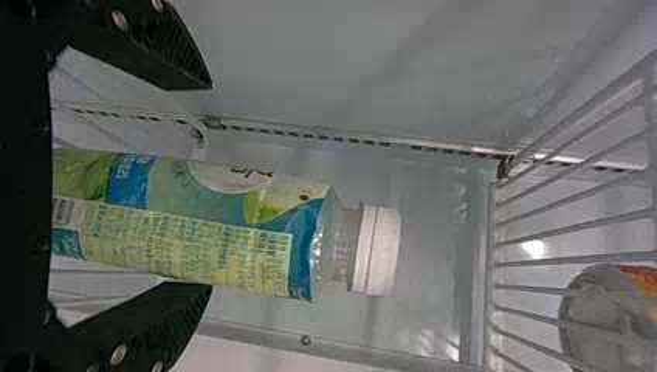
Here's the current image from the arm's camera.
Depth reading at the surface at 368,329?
Approx. 30.3 cm.
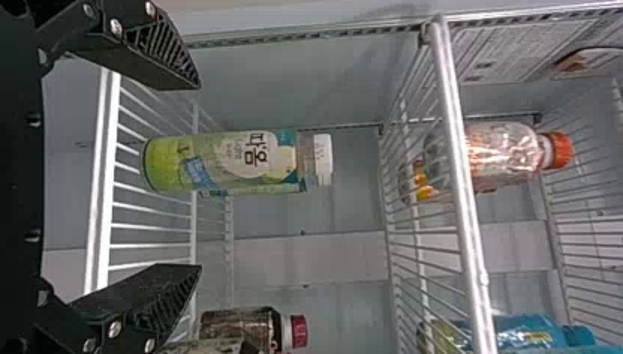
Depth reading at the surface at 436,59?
Approx. 26.7 cm.
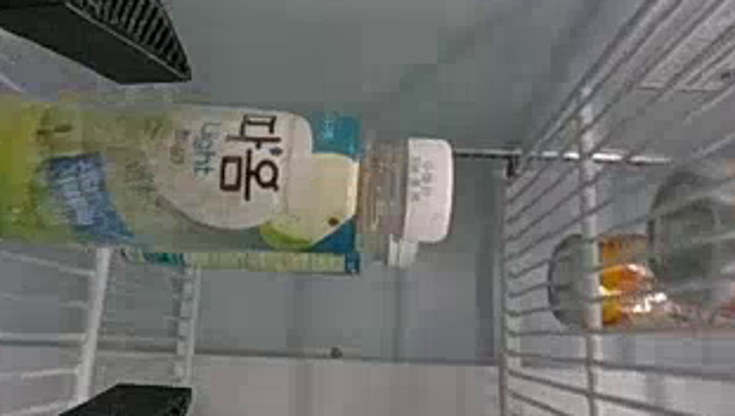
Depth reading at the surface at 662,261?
Approx. 22.3 cm.
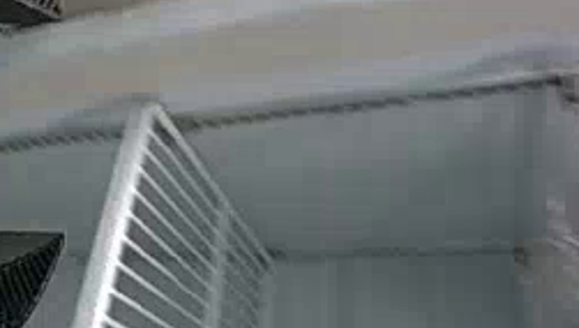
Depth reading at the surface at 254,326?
Approx. 59.6 cm.
